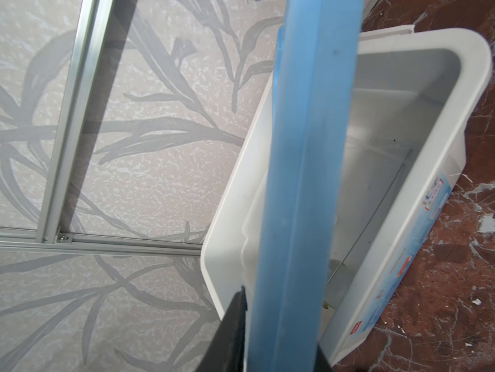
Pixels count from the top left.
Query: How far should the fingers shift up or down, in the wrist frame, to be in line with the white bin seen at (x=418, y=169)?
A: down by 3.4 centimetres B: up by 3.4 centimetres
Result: B
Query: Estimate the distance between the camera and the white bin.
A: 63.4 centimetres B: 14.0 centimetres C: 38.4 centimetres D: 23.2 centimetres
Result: B
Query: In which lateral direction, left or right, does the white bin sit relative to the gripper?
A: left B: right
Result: B
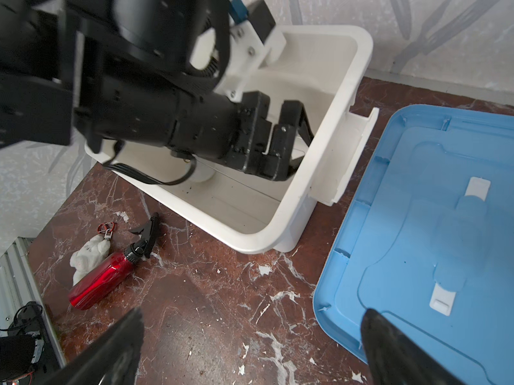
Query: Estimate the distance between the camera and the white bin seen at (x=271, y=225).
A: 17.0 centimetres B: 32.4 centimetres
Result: A
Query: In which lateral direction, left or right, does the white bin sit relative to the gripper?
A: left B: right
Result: B
